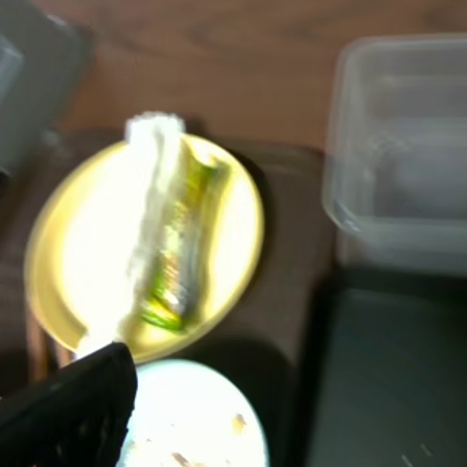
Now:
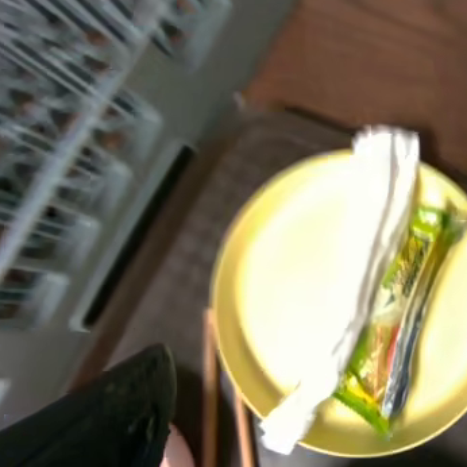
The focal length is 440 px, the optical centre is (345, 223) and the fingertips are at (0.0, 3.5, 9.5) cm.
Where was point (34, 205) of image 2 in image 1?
out of view
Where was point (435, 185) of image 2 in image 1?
[199, 147]
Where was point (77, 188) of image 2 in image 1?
out of view
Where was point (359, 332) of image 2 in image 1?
[152, 262]
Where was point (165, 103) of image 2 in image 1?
out of view
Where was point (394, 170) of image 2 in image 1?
[161, 140]
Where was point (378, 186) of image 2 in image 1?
[149, 153]
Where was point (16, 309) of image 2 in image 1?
out of view
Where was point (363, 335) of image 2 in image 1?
[157, 265]
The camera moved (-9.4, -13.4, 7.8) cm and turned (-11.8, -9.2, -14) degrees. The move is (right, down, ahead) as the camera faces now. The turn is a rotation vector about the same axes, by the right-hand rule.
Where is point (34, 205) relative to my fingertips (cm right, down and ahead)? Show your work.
Same point in image 1: out of view, so can't triangulate
Estimated depth: about 24.2 cm
Right of the camera: about -17.3 cm
Down from the camera: about -1.0 cm
From the fingertips = (right, down, depth) - fingertips = (-17.3, -1.0, 24.2) - (0.0, 3.5, 9.5) = (-17.3, -4.5, 14.7) cm
Between the fingers? no
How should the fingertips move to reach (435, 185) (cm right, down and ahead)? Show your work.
Same point in image 1: (199, 147)
Lens distortion: small
Corrected for the turn = (199, 147) rotated by (11.8, 9.2, 14) degrees = (301, 28)
Disparity in y = 28 - 185 = -157 px
Pixels from centre = 28 - 223 = -195 px
Depth = (focal length * move down - pixels from centre * move ahead) / disparity = (440 * (-13.4) - (-195) * 7.8) / (-157) = (-5896 - (-1521)) / (-157) = -4375 / (-157) = 27.9 cm
Right of the camera = (x - centre x) * depth / focal length = (435 - 345) * 27.9 / 440 = 5.7 cm
Down from the camera = (y - centre y) * depth / focal length = (185 - 223) * 27.9 / 440 = -2.4 cm
From the fingertips = (right, down, depth) - fingertips = (5.7, -2.4, 27.9) - (0.0, 3.5, 9.5) = (5.7, -5.9, 18.4) cm
Between the fingers? no
